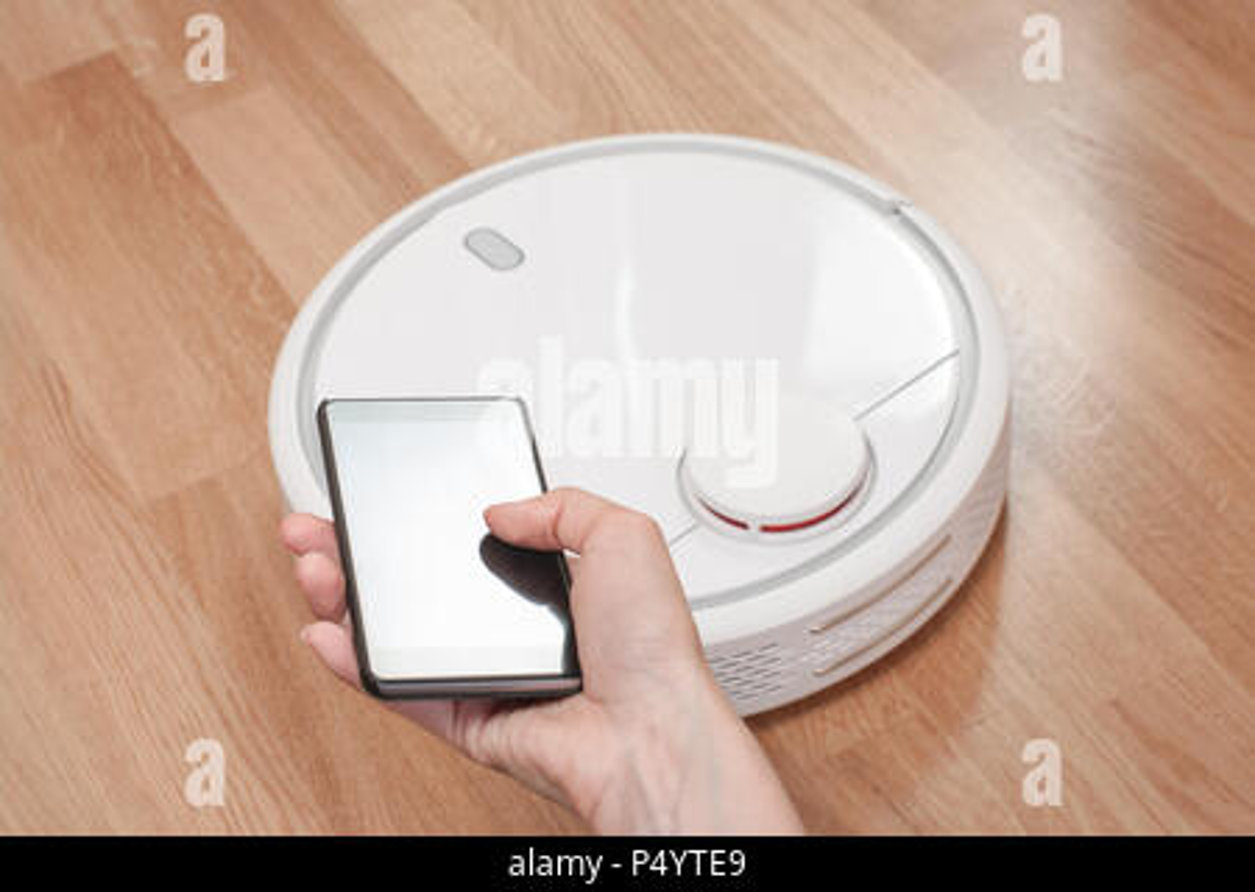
Measured in 3D, the distance from the smartphone located at [444, 550] to the white robot vacuum cleaner located at [684, 324] is 20.8cm.
The estimated width of the white robot vacuum cleaner is 30.5cm.
Looking at the smartphone and the white robot vacuum cleaner, what sits nearer the lens is the smartphone.
